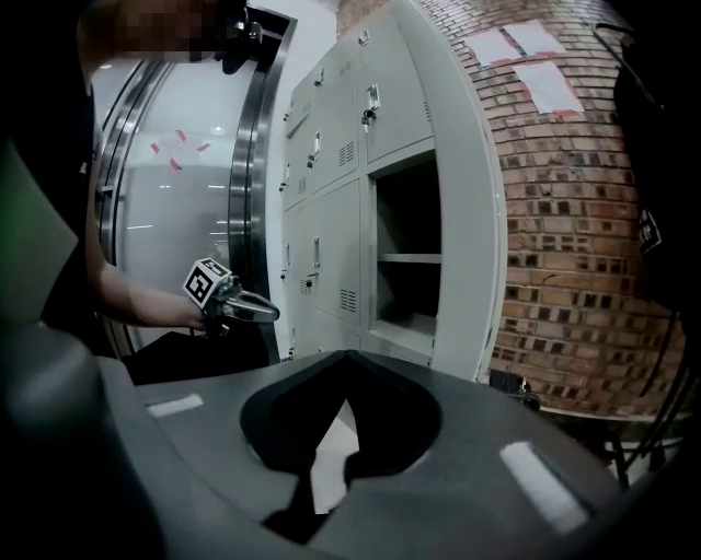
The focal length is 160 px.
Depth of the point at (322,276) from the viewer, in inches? ~23.0 in
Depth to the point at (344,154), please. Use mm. ~440 mm
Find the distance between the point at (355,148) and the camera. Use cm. ~40.5 cm
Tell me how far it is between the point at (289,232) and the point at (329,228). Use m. ~0.335 m
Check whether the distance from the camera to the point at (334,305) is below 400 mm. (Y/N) N
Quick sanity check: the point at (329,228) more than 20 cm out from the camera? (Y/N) Y
